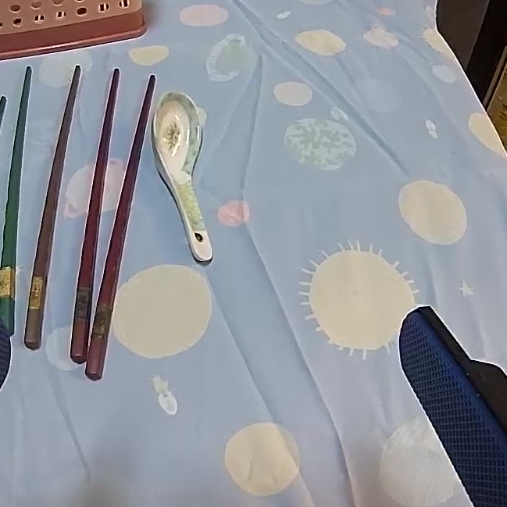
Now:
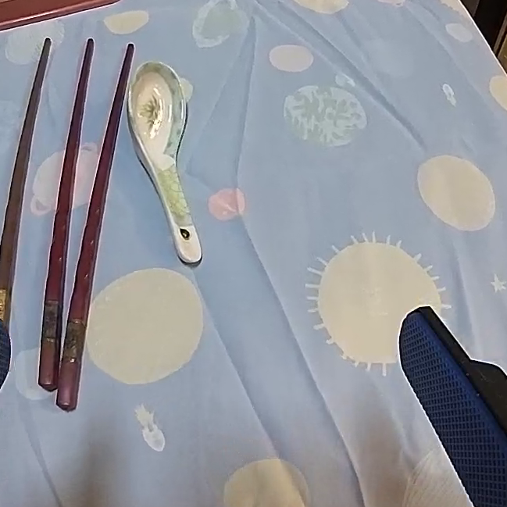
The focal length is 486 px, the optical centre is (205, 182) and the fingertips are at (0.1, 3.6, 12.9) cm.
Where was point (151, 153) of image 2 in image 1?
[171, 169]
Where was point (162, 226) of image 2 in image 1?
[179, 230]
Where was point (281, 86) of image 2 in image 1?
[283, 117]
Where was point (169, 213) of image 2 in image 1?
[185, 219]
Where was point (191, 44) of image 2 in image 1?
[205, 78]
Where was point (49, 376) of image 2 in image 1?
[79, 350]
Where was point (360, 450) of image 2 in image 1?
[343, 420]
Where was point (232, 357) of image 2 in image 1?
[236, 339]
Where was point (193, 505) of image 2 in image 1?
[198, 461]
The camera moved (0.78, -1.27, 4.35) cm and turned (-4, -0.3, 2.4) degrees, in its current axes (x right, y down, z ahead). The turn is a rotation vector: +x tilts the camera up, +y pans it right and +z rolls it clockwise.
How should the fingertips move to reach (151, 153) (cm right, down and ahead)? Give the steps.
In image 1: (171, 169)
Lens distortion: small
Without the rotation = (171, 169) rotated by (4, 0.3, -2.4) degrees = (172, 136)
Shift in x = 172 - 151 = 21 px
Pixels from centre = 172 - 205 = -33 px
Depth = (focal length * move right - pixels from centre * move ahead) / shift = (486 * 0.78 - (-33) * 4.35) / 21 = (379.08 - (-143.55)) / 21 = 522.63 / 21 = 24.9 cm
Right of the camera = (x - centre x) * depth / focal length = (151 - 205) * 24.9 / 486 = -2.8 cm
Down from the camera = (y - centre y) * depth / focal length = (153 - 182) * 24.9 / 486 = -1.5 cm
From the fingertips = (right, down, depth) - fingertips = (-2.8, -1.5, 24.9) - (0.1, 3.6, 12.9) = (-2.9, -5.1, 12.0) cm
Is that point where the fingertips would close? no
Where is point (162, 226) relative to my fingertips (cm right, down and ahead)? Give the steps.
In image 1: (179, 230)
Lens distortion: small
Without the rotation = (179, 230) rotated by (4, 0.3, -2.4) degrees = (183, 197)
Shift in y = 197 - 226 = -29 px
Pixels from centre = 197 - 182 = 15 px
Depth = (focal length * move down - pixels from centre * move ahead) / shift = (486 * (-1.27) - 15 * 4.35) / (-29) = (-617.22 - 65.25) / (-29) = -682.47 / (-29) = 23.5 cm
Right of the camera = (x - centre x) * depth / focal length = (162 - 205) * 23.5 / 486 = -2.1 cm
Down from the camera = (y - centre y) * depth / focal length = (226 - 182) * 23.5 / 486 = 2.1 cm
From the fingertips = (right, down, depth) - fingertips = (-2.1, 2.1, 23.5) - (0.1, 3.6, 12.9) = (-2.2, -1.5, 10.6) cm
Is that point where the fingertips would close? no
